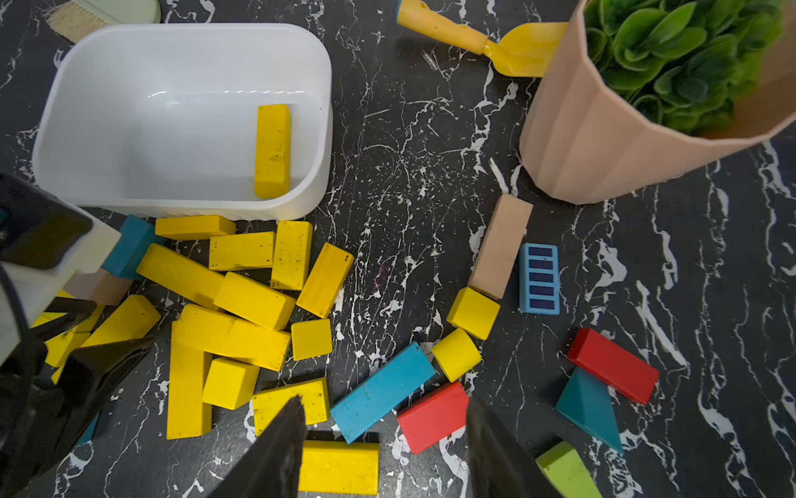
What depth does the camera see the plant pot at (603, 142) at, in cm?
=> around 18.2cm
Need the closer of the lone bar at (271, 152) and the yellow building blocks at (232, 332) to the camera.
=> the yellow building blocks
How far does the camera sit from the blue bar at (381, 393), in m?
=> around 0.232m
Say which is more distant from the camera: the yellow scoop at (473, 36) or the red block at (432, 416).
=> the yellow scoop
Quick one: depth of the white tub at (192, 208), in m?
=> around 0.222m
